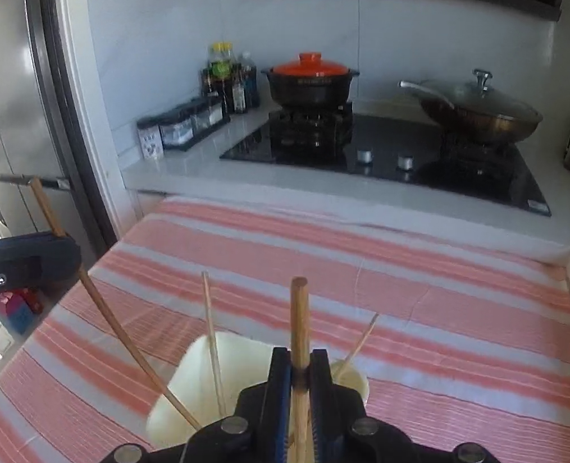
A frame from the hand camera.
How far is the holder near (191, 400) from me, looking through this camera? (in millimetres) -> The holder near (191, 400) sits about 271 mm away.
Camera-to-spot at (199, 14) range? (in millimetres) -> It's roughly 943 mm from the lens.
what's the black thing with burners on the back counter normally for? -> It's a stove, used for cooking food in pots and pans.
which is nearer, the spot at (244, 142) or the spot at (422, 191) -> That would be the spot at (422, 191).
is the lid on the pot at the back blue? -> no, it's orange-red
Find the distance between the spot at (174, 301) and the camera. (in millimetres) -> About 512 mm.
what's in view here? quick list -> cream container, wooden sticks, striped cloth, pot, lidded pan, stove, bottles, condiment jars, gripper
